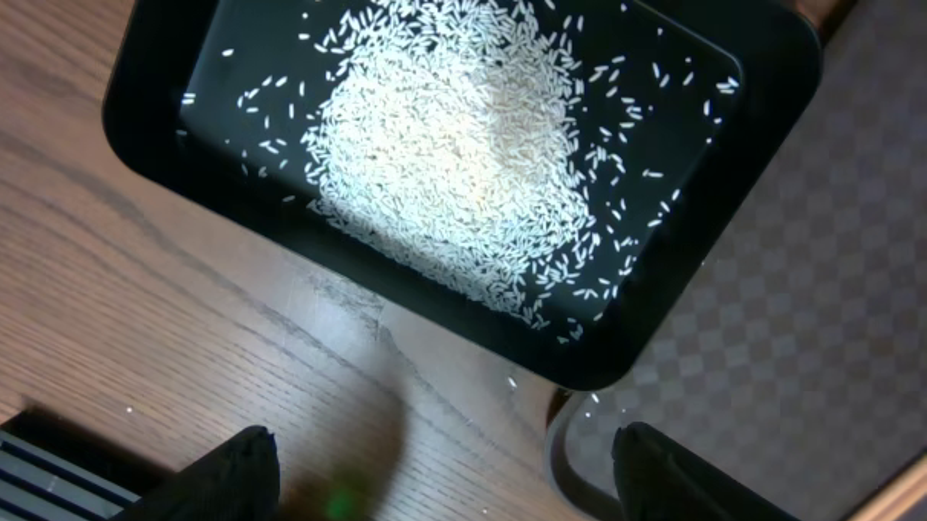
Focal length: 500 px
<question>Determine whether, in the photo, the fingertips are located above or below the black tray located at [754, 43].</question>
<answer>Below.</answer>
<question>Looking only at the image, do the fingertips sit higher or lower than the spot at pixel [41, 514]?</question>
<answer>Higher.</answer>
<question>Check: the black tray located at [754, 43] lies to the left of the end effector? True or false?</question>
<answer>False.</answer>
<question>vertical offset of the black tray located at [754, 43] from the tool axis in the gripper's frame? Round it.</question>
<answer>Up by 3 inches.</answer>
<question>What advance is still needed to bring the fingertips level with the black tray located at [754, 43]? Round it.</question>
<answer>7 inches.</answer>
